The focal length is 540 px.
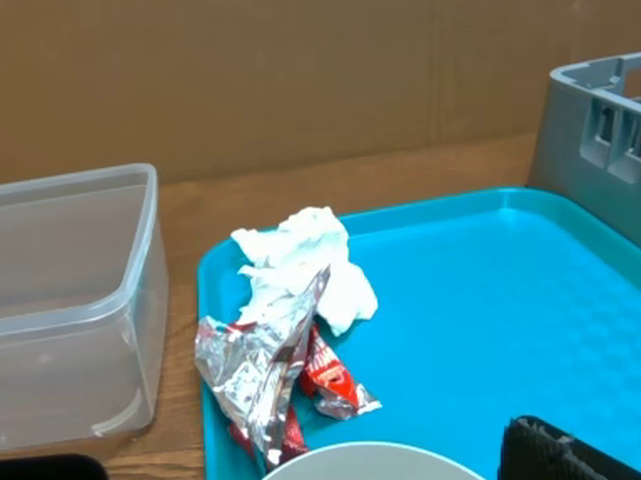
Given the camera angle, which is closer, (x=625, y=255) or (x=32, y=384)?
(x=32, y=384)

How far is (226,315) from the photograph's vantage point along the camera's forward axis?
15.18 inches

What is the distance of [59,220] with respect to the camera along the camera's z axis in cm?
39.2

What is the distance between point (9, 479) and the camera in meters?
0.237

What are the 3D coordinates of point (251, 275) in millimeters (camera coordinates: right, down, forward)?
(-49, 25, 373)

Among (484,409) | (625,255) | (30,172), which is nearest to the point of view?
(484,409)

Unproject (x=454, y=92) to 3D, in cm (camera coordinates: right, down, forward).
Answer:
(14.2, -15.9, 61.0)

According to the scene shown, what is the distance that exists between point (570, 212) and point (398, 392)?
232mm

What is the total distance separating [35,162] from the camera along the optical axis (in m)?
0.591

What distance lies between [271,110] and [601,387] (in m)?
0.411

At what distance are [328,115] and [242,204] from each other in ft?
0.466

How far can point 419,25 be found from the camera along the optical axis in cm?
56.9

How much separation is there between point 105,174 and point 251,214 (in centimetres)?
17.2

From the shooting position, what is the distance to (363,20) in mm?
559

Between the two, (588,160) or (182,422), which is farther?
(588,160)

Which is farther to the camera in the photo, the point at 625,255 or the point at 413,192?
the point at 413,192

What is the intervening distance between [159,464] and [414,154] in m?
0.443

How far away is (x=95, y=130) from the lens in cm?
58.0

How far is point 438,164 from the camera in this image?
23.33 inches

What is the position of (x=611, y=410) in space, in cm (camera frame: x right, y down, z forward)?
(14.8, 8.8, 29.9)

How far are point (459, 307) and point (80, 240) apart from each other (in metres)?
0.283

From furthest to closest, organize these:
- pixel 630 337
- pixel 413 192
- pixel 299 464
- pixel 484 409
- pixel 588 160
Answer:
pixel 413 192 → pixel 588 160 → pixel 630 337 → pixel 484 409 → pixel 299 464

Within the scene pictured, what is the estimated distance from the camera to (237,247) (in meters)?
0.449
